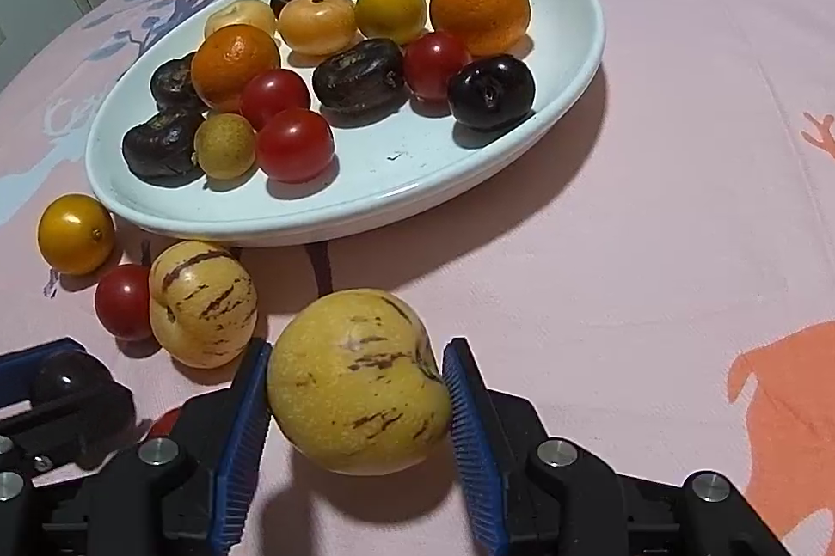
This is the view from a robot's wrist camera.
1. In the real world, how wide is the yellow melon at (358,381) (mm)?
35 mm
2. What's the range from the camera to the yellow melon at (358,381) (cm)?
9.6 cm
